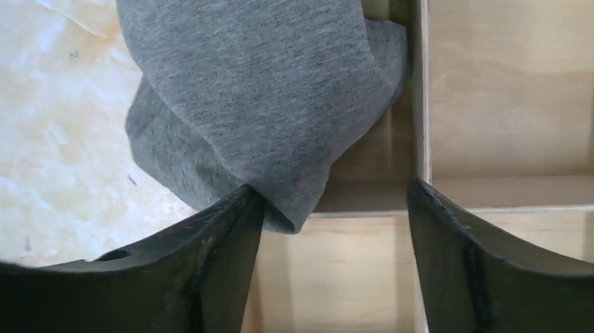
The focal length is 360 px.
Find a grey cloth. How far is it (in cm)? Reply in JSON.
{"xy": [275, 73], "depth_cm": 12.0}
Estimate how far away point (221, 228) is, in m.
0.094
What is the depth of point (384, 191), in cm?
19.5
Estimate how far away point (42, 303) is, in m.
0.041
